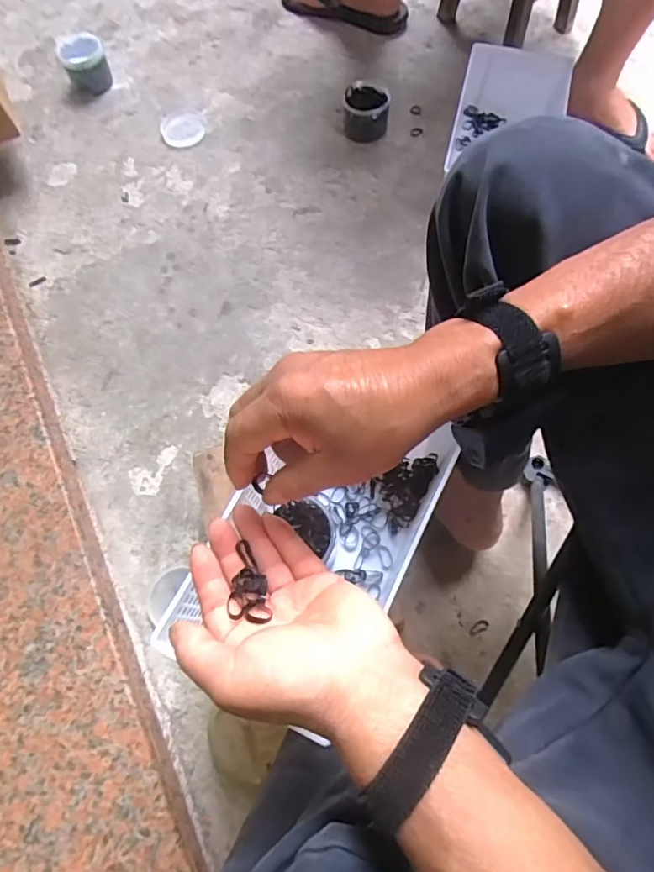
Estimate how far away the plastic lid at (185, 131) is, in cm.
98.7
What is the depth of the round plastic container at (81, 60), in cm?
100.7
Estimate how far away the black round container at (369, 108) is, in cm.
94.2
